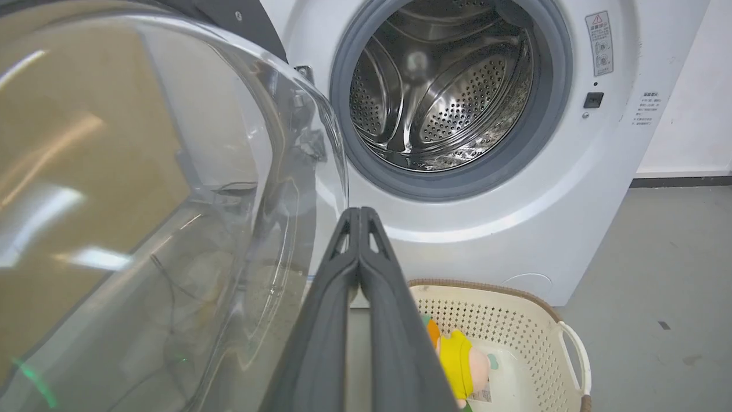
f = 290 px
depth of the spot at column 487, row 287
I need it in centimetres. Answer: 54.0
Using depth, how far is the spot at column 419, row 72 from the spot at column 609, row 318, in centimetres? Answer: 73.5
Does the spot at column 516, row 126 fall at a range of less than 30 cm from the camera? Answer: Nope.
